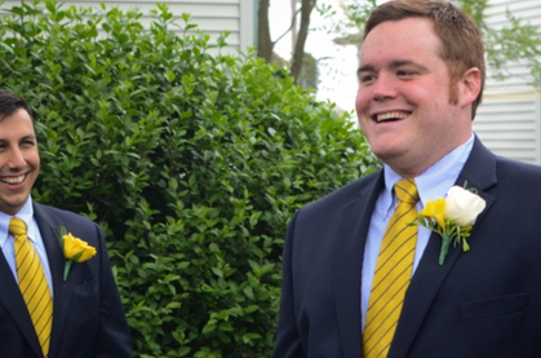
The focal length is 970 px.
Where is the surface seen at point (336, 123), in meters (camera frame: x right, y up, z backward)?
(0.41, 0.35, -6.06)

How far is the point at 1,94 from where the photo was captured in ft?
13.9

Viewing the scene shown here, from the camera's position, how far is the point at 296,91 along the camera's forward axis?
6257 mm

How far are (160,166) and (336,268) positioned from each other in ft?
8.88

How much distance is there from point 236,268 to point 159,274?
463 mm

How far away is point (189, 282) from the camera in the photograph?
5417 millimetres

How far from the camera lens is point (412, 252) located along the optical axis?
3.06 metres

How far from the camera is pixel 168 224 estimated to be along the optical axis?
17.8ft

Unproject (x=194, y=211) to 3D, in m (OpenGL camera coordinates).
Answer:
(-0.42, -0.18, -5.39)

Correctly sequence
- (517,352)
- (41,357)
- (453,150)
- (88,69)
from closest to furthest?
(517,352)
(453,150)
(41,357)
(88,69)

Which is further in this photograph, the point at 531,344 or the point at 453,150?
the point at 453,150

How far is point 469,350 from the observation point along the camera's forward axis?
278 cm

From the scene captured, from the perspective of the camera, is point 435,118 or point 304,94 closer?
point 435,118

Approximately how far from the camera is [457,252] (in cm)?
293

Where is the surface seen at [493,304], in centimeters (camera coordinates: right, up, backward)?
(66, -37, -281)

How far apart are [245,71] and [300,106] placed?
1.33ft

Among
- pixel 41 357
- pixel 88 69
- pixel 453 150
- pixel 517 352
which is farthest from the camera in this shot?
pixel 88 69

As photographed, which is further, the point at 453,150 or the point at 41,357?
the point at 41,357

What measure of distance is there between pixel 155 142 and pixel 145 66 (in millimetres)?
615

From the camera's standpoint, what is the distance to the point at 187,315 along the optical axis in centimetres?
545

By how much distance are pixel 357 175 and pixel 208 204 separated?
94cm

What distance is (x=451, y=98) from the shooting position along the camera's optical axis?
327 cm

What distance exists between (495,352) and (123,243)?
3019 mm
